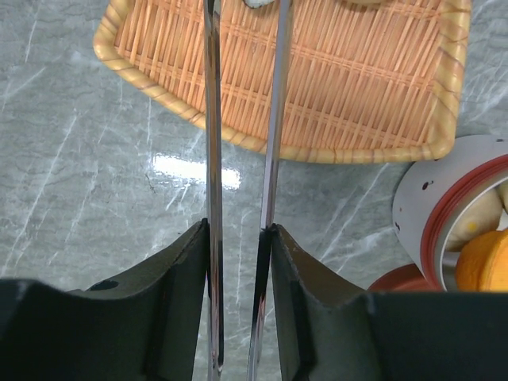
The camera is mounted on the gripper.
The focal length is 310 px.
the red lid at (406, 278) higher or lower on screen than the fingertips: lower
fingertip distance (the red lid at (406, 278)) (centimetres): 18.6
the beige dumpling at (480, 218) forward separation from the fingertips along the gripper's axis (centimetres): 3.6
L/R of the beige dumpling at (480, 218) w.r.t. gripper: right
